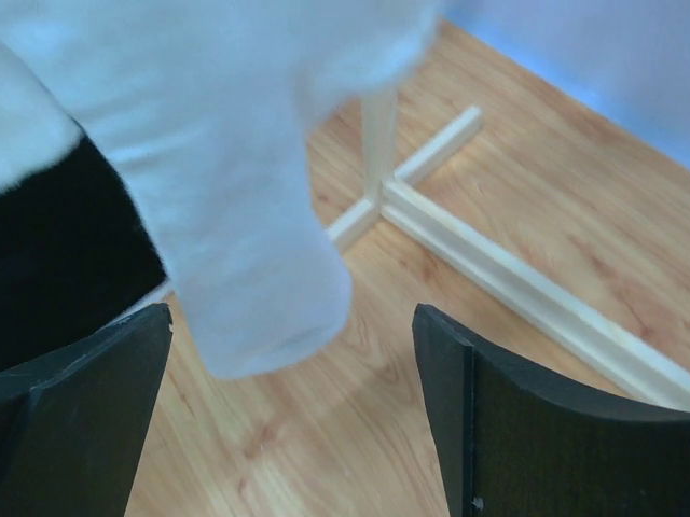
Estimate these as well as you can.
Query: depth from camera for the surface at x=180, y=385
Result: The surface at x=180, y=385 sits about 13.2 inches away.
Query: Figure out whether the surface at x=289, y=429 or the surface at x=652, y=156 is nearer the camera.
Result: The surface at x=289, y=429 is closer to the camera.
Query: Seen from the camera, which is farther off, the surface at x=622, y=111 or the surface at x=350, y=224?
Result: The surface at x=622, y=111 is more distant.
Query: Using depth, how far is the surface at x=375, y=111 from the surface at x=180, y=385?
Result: 9.6 inches
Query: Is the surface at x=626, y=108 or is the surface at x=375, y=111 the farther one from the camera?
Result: The surface at x=626, y=108 lies farther out.
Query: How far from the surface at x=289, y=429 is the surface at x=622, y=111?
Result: Somewhere around 16.4 inches.
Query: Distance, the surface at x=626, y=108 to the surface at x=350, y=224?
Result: Best guess: 11.4 inches.
